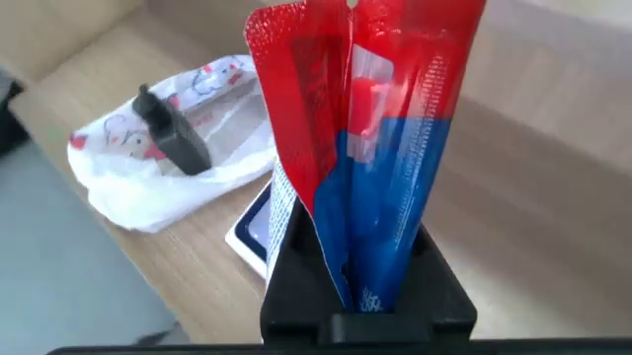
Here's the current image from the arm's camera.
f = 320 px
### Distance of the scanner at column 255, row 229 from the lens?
358 mm

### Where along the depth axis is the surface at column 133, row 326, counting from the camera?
1119 mm

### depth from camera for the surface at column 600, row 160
398 mm

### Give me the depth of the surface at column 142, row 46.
632 mm

